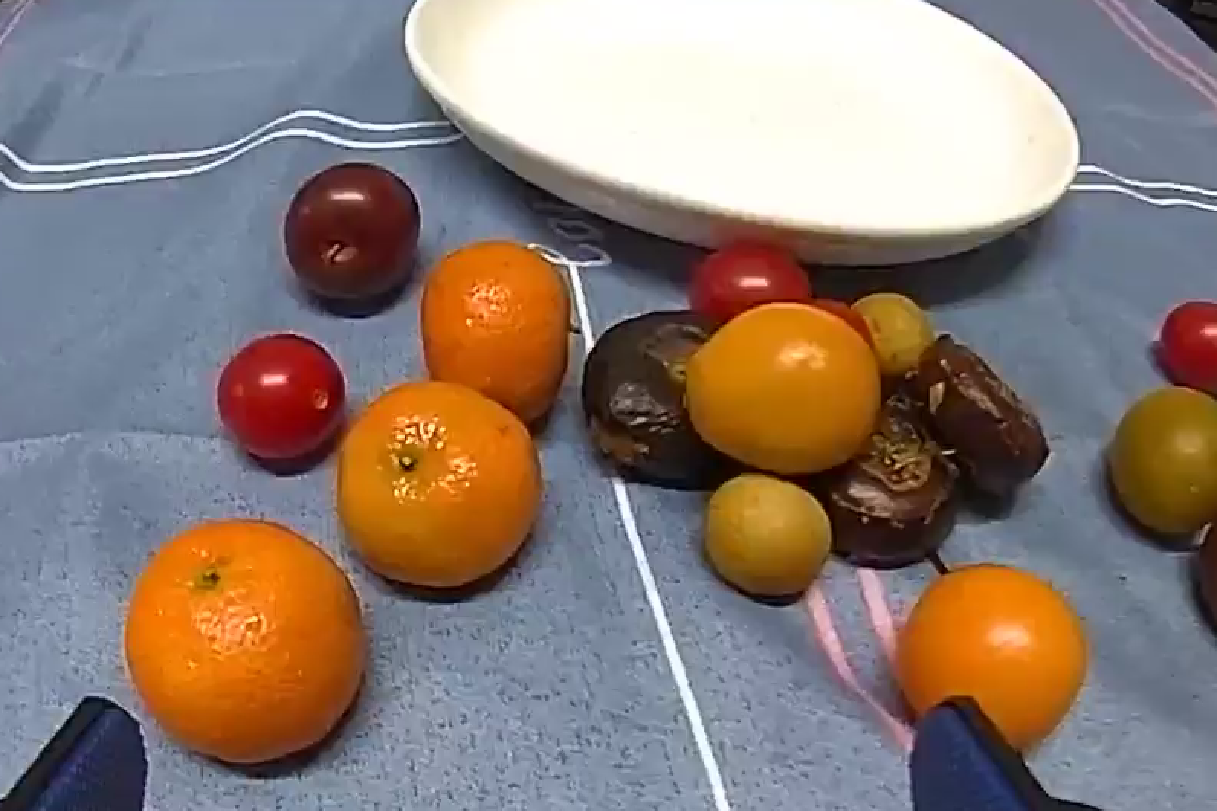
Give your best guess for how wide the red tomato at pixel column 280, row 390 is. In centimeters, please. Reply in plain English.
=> The true width of the red tomato at pixel column 280, row 390 is 3.0 centimeters.
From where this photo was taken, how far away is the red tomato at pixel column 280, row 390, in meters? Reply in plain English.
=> The z-distance from the camera to the red tomato at pixel column 280, row 390 is 0.208 meters.
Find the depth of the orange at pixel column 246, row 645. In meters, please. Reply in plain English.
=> Seen from the camera, the orange at pixel column 246, row 645 lies at a depth of 0.151 meters.
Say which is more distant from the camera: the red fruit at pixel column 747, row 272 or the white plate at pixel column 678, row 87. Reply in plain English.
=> Depth comparison of the red fruit at pixel column 747, row 272 and the white plate at pixel column 678, row 87: the farther is the white plate.
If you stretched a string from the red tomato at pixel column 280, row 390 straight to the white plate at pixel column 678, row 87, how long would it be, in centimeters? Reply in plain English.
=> The red tomato at pixel column 280, row 390 and the white plate at pixel column 678, row 87 are 22.3 centimeters apart.
